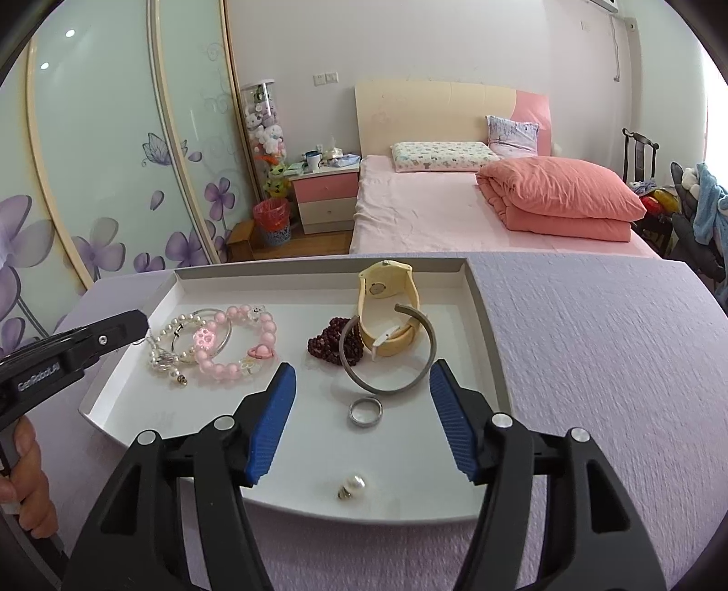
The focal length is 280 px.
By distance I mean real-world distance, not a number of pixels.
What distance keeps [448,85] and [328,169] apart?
1.06m

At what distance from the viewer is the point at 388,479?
0.446 ft

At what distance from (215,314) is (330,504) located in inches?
7.77

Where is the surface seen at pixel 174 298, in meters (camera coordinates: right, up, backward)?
(-0.225, -0.003, -0.281)

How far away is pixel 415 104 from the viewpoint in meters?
1.59

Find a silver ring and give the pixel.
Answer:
(365, 412)

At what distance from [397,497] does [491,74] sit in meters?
2.33

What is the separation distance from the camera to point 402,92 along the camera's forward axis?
154.9 cm

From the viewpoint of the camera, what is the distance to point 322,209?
6.063 feet

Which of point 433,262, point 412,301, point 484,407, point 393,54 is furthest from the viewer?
point 393,54

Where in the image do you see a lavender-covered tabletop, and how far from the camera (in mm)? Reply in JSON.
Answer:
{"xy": [592, 345], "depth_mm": 183}

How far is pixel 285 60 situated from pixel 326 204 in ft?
3.88

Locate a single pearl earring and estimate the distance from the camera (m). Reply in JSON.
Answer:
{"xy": [352, 486], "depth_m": 0.134}

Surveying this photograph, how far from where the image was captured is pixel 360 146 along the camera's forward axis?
6.123 feet

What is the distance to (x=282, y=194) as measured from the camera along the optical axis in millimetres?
1906

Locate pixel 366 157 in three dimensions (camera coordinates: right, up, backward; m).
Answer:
(0.021, 0.963, -1.801)

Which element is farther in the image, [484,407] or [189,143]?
[189,143]

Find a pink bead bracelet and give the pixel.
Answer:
(236, 341)

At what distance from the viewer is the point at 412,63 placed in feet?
4.74

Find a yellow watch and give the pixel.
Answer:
(387, 313)

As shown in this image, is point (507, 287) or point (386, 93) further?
point (386, 93)

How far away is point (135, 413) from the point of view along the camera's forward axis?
17.1 centimetres

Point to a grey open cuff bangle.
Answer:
(387,355)
